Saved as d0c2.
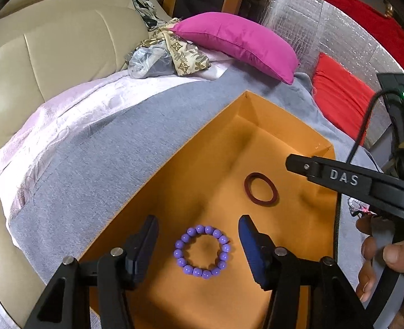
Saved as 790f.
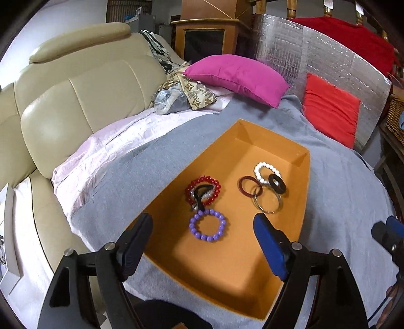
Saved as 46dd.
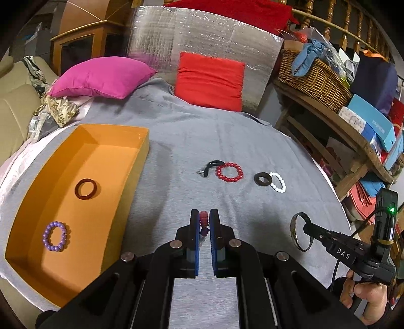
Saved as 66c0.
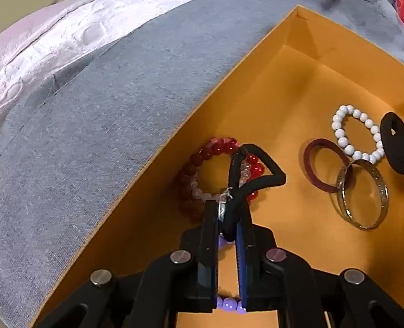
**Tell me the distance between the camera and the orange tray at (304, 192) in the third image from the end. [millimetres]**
228

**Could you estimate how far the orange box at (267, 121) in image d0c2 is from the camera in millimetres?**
309

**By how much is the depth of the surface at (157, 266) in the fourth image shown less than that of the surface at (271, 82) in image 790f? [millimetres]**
376

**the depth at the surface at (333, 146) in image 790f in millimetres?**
478

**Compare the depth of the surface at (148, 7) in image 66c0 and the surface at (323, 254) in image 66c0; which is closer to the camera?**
surface at (323, 254) in image 66c0

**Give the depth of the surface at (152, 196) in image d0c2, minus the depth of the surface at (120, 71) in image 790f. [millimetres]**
-282

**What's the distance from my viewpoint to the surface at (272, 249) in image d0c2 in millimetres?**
73

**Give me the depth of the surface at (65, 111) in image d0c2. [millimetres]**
273

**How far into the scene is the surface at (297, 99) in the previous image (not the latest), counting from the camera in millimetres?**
684

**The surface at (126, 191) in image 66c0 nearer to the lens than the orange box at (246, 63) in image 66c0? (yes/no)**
yes

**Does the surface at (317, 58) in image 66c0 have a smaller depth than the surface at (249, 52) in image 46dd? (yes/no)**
yes

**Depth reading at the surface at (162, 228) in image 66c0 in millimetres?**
166

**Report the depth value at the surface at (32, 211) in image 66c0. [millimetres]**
171

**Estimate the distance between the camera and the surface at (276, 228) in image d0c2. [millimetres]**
192

